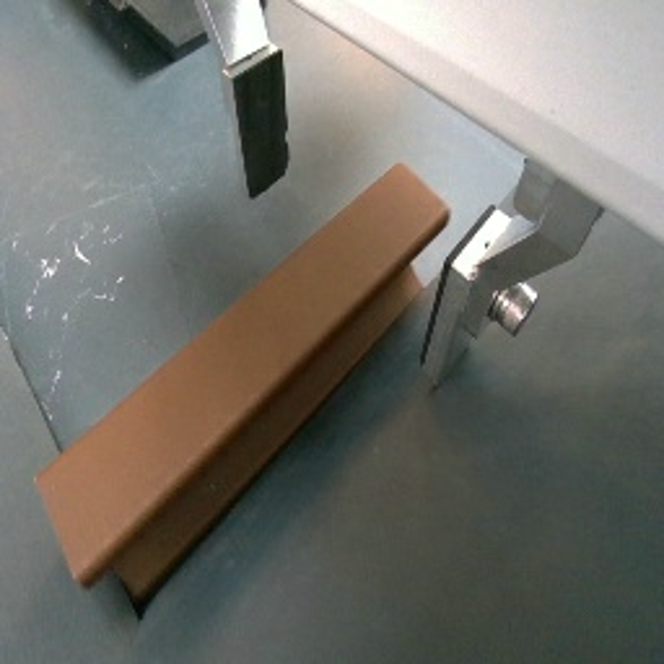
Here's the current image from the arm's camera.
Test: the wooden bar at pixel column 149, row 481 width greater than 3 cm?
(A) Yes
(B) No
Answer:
A
